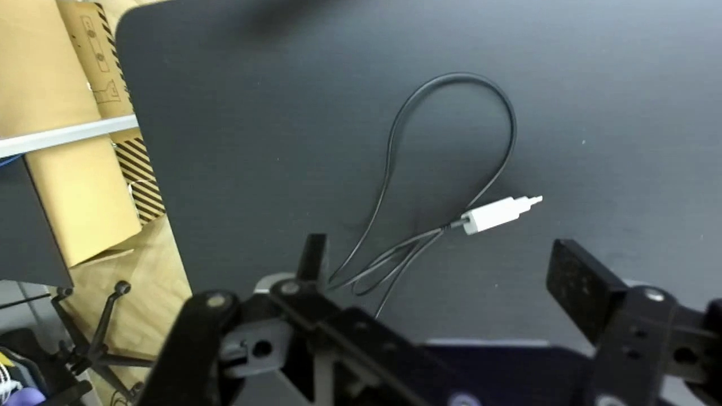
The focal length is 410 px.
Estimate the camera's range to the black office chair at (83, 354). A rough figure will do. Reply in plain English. By my estimate, the black office chair at (83, 354) is 2.03 meters from the camera.
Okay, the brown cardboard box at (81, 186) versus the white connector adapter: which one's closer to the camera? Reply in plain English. Checking the brown cardboard box at (81, 186) against the white connector adapter, the one with less depth is the white connector adapter.
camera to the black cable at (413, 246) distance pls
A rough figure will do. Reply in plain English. The black cable at (413, 246) sits 0.55 meters from the camera.
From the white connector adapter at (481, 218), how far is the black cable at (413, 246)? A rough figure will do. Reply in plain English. The direct distance between the white connector adapter at (481, 218) and the black cable at (413, 246) works out to 0.10 meters.
